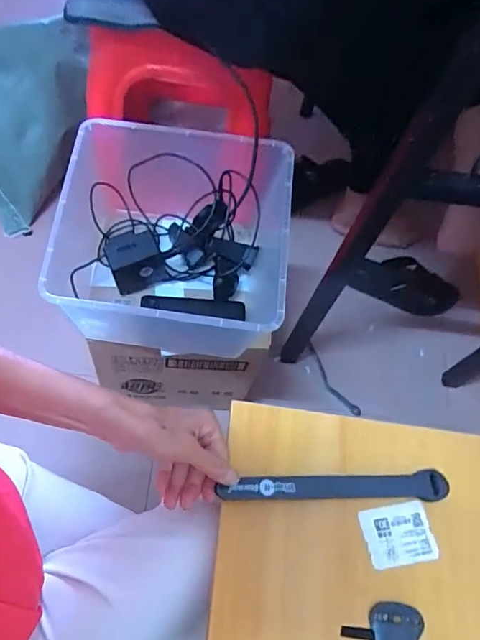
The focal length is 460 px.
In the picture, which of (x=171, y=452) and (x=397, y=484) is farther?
(x=397, y=484)

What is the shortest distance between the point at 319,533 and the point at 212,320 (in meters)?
0.27

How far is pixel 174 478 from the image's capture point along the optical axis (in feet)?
1.26

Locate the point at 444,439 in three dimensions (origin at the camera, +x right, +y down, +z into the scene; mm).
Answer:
(186, 118, 455)

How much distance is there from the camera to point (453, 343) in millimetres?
1093

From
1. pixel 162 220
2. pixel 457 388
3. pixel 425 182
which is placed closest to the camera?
pixel 425 182

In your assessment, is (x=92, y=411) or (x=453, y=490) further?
(x=453, y=490)

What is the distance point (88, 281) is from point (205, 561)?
18.82 inches

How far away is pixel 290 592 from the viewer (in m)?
0.37

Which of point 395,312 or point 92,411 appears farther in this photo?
point 395,312

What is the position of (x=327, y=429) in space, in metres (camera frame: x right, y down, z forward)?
(0.079, 0.110, 0.445)

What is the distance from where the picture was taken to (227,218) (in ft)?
2.46

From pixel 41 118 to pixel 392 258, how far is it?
838 millimetres

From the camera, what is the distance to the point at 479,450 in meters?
0.45

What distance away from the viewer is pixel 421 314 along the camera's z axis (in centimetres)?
116.8

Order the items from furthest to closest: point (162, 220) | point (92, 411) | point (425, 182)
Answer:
point (162, 220)
point (425, 182)
point (92, 411)

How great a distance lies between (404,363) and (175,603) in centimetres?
85.4

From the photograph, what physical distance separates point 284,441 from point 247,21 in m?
0.60

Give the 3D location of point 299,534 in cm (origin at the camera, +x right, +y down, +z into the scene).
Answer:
(5.0, 18.9, 38.8)

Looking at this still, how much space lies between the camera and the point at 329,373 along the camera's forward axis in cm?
114.3

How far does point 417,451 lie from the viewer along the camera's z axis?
1.459 feet

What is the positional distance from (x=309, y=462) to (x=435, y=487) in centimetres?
10.8

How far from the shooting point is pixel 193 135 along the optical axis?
2.378 feet
